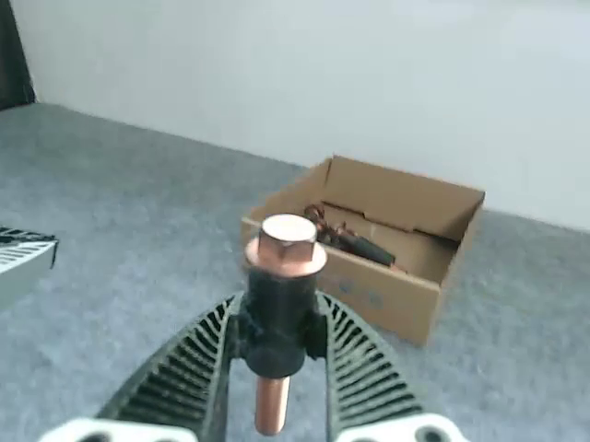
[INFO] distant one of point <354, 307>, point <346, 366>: point <354, 307>
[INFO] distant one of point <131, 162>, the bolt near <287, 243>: point <131, 162>
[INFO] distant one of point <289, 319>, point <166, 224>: point <166, 224>
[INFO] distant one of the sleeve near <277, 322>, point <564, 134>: point <564, 134>
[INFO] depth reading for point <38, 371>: 25 cm
